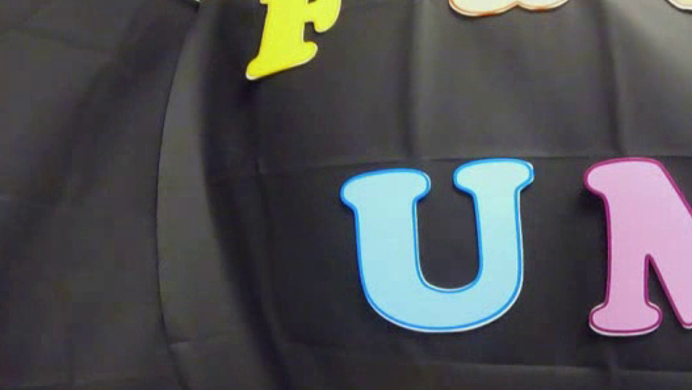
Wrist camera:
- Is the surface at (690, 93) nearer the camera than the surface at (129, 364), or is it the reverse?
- The surface at (690, 93) is closer.
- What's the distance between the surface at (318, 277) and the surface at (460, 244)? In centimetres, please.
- ~28.4 cm
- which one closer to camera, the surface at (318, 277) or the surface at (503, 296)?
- That's the surface at (503, 296).
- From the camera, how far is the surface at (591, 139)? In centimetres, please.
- Roughly 56.7 cm from the viewpoint.
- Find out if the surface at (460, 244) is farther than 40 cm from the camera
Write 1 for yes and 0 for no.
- 1
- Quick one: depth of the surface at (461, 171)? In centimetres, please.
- I'd estimate 66.2 cm.
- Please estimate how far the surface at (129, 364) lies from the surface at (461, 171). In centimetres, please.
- Just about 79.1 cm.
